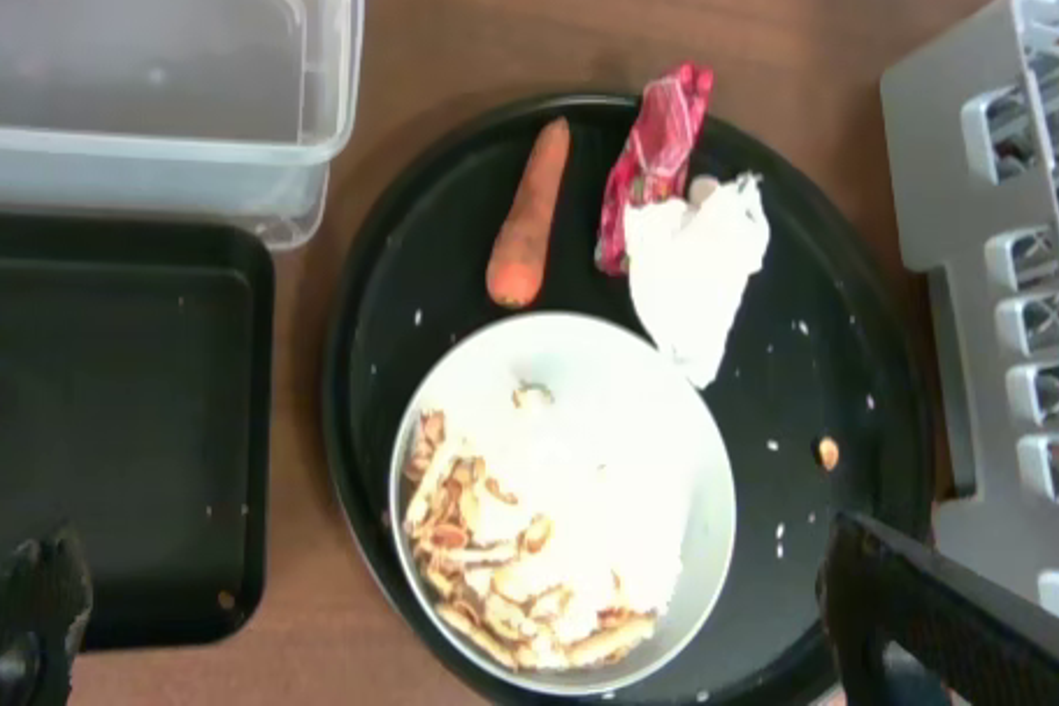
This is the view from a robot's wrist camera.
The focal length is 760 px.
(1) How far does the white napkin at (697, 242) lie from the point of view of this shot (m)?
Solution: Approximately 0.454m.
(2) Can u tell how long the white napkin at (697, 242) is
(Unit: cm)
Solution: around 12.1cm
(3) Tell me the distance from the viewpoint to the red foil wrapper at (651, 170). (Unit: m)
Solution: Looks like 0.453m.
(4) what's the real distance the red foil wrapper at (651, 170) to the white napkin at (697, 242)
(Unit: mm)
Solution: Approximately 52mm.
